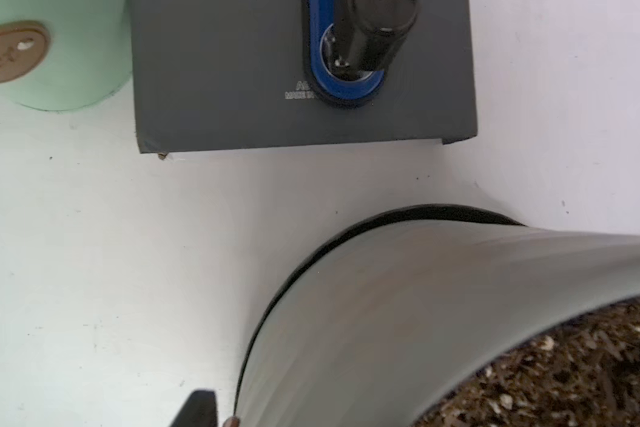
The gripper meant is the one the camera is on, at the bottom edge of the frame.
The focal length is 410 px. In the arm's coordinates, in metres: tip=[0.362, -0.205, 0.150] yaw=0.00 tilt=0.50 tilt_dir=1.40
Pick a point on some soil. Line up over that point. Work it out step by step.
Soil: at (596, 418)
Going straight down, the gripper lands at: (290, 408)
Offset right in the picture ≈ 0.110 m
Offset up in the picture ≈ -0.027 m
Picture right, in the arm's axes = (cos(yaw), sin(yaw)) = (cos(0.00), sin(0.00)) = (1.000, 0.000)
Picture up, in the arm's axes = (-sin(yaw), cos(yaw)) = (0.000, 1.000)
Move = offset right * picture right + offset up * picture up = 0.110 * (1.000, 0.000) + (-0.027) * (0.000, 1.000) = (0.110, -0.027) m
Goal = tip + move = (0.362, -0.205) + (0.110, -0.027) = (0.472, -0.232) m
Distance to move = sqrt(0.110^2 + (-0.027)^2) = 0.113 m
Lined up already (within 0.02 m)? 0.113 >= 0.02, so no
